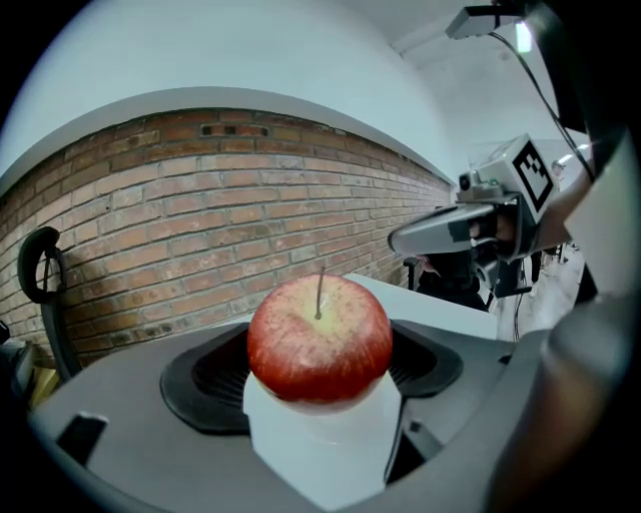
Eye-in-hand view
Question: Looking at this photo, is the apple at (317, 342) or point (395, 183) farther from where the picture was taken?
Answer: Point (395, 183).

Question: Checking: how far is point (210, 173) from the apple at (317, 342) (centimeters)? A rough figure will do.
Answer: 52cm.

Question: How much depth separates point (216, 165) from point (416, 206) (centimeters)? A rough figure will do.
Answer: 77cm.

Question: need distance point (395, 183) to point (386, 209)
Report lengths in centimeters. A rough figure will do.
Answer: 23cm.

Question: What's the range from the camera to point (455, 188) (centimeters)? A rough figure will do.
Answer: 204cm.

